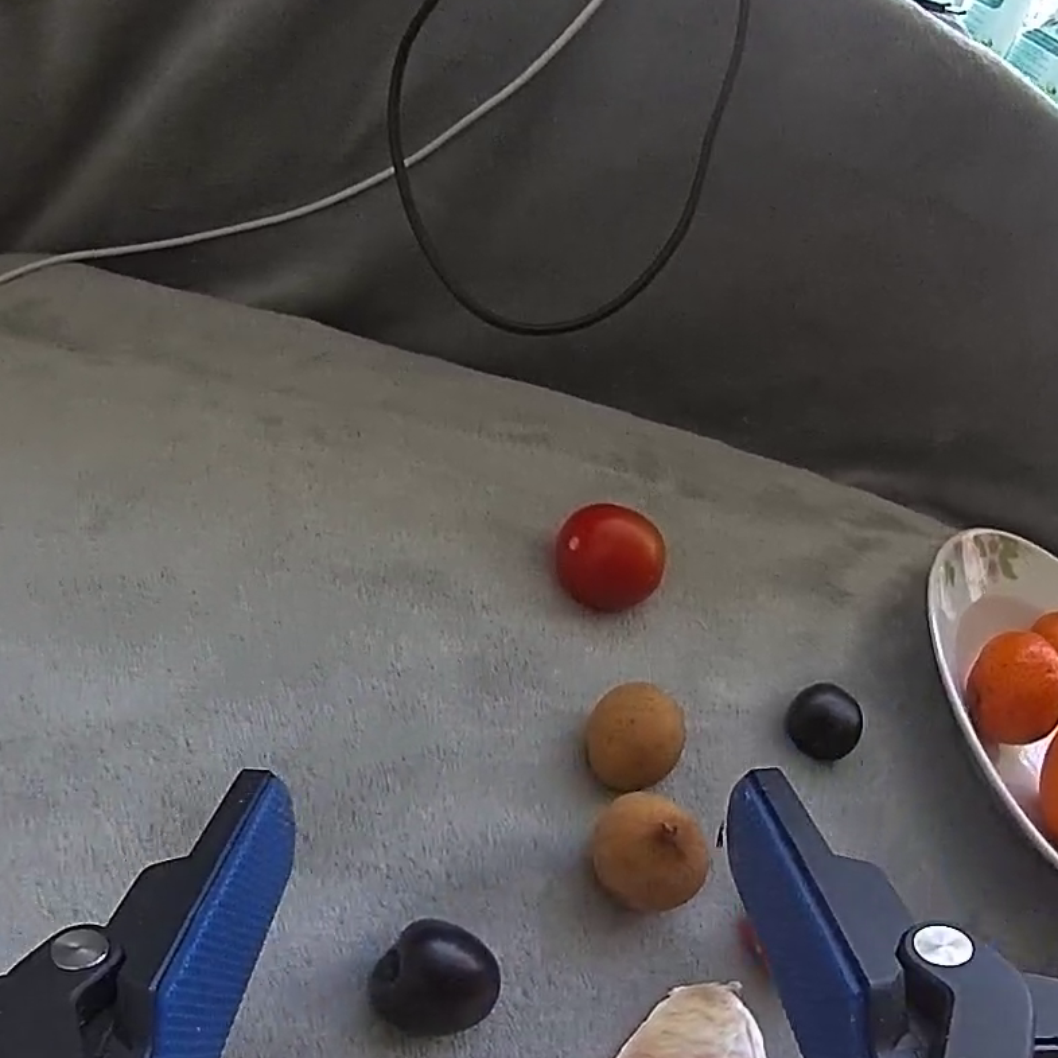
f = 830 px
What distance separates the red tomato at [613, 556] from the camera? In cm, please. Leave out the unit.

23.2

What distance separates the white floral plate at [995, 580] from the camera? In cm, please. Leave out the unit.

30.0

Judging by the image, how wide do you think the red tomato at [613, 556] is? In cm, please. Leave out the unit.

3.2

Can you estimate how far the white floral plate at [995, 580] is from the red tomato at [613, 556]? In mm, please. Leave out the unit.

184

